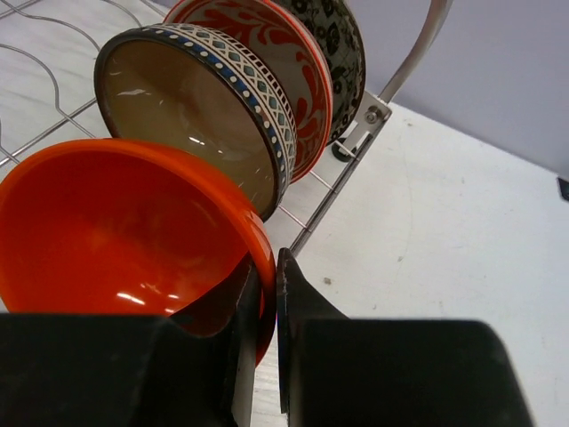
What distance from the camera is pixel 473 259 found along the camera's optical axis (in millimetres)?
328

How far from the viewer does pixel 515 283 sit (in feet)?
1.090

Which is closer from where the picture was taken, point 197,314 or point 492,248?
point 197,314

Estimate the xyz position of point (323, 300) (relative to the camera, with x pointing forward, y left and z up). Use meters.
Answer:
(0.092, -0.010, -0.021)

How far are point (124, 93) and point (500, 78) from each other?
34.2 centimetres

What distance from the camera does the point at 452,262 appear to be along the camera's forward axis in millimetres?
318

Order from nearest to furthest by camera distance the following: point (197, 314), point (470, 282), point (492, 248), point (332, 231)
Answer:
point (197, 314)
point (332, 231)
point (470, 282)
point (492, 248)

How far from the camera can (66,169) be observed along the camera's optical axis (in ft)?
0.442

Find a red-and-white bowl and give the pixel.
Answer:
[284,62]

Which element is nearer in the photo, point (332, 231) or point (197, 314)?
point (197, 314)

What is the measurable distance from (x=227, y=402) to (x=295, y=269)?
51mm

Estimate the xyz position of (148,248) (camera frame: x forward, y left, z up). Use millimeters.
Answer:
(173, 68, -15)

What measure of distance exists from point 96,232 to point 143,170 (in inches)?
1.57

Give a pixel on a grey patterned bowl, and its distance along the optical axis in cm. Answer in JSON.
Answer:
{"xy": [342, 44], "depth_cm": 18.2}

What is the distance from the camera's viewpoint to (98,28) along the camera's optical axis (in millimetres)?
297

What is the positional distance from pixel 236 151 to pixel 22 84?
0.608ft

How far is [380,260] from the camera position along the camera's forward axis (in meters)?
0.296

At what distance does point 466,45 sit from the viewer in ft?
1.043

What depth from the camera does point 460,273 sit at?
0.316 m

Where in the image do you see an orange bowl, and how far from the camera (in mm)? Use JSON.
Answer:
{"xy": [116, 231], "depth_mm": 167}
